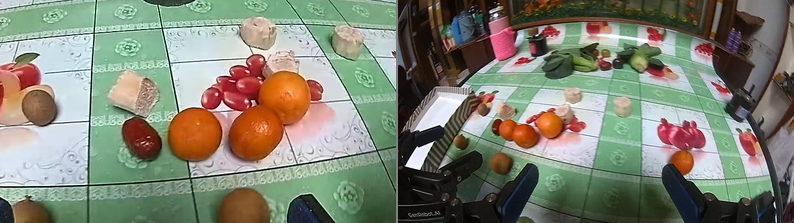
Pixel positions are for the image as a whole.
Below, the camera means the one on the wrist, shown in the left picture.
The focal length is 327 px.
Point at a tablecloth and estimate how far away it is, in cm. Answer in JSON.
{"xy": [129, 11], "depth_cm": 29.1}
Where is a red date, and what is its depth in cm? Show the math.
Location: (141, 139)
Endpoints: (127, 119), (155, 158)
Size in pixels = √((155 - 127)² + (158 - 119)²) = 48 px
True size ≈ 2.8 cm
Depth = focal length · true size / size in pixels = 327 · 2.8 / 48 = 19.1 cm
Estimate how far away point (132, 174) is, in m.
0.183
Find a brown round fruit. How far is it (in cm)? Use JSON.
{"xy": [244, 214], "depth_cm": 14.5}
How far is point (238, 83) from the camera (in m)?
0.228
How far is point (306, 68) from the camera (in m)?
0.238
